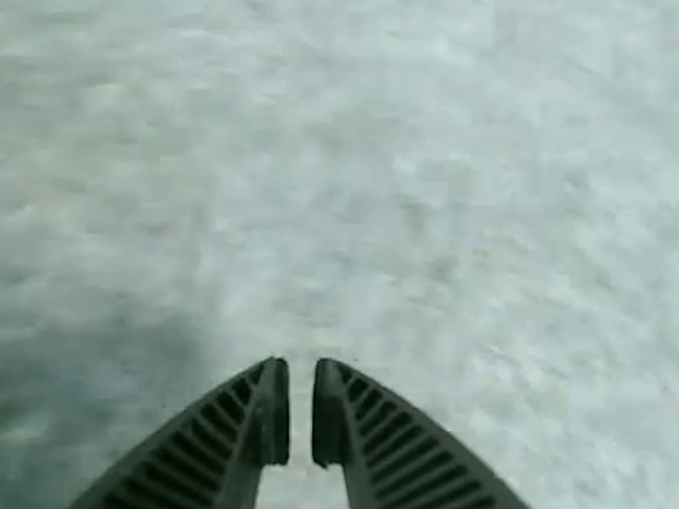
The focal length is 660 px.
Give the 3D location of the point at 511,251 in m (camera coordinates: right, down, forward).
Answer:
(0.047, -0.001, 0.179)

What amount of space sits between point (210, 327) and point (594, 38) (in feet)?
0.507

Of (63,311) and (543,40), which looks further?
(543,40)

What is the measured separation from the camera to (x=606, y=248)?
189 mm

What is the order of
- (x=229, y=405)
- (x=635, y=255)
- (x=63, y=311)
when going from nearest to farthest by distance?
1. (x=229, y=405)
2. (x=63, y=311)
3. (x=635, y=255)

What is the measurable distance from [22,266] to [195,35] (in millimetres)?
71

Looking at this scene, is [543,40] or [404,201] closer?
[404,201]

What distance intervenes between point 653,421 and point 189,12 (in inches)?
6.41

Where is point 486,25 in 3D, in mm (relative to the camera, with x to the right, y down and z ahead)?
(45, -70, 200)

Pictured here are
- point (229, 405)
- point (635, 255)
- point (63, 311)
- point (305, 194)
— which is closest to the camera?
point (229, 405)

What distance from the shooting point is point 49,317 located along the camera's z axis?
141 mm

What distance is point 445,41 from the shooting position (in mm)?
193

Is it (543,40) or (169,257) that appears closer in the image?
(169,257)

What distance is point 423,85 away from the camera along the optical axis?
18.6 centimetres

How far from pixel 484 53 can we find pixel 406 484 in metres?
0.143

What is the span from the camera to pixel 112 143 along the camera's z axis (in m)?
0.155

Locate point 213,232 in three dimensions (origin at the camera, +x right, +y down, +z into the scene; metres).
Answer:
(-0.030, -0.005, 0.156)

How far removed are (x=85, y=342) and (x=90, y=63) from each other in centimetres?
6.7

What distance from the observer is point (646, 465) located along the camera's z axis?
17.3cm

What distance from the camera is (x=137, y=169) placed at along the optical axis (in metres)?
0.155

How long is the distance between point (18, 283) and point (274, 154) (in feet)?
0.214

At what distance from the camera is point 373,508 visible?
0.296 ft

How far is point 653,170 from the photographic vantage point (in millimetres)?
203
